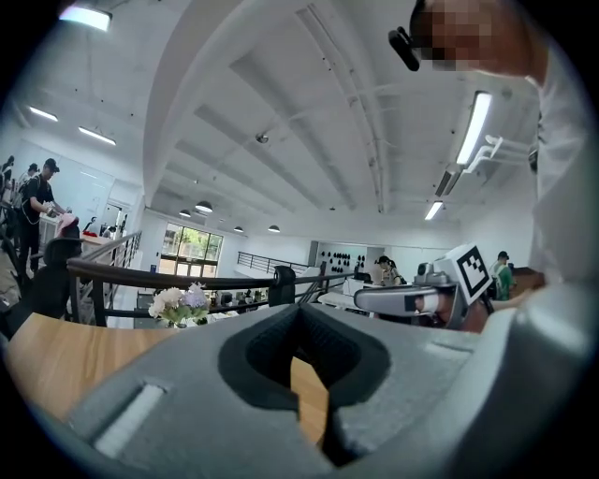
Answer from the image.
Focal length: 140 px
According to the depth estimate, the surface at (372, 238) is 5.30 metres from the camera.
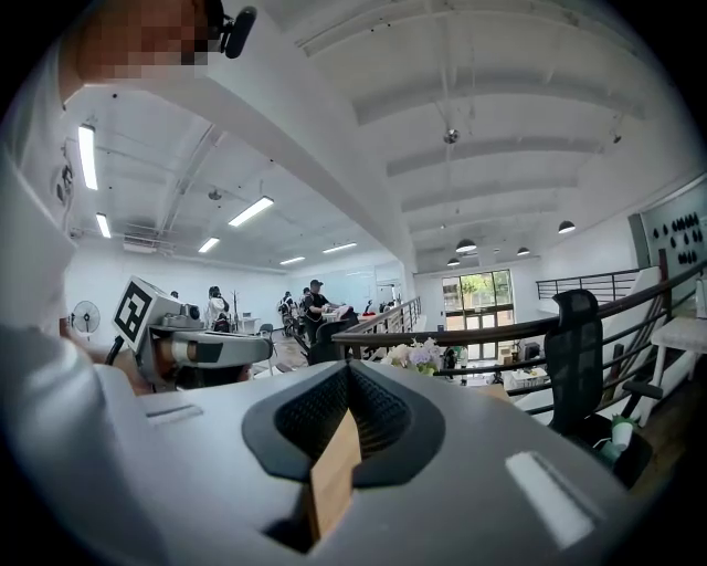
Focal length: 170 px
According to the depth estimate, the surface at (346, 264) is 6.21 metres from the camera.
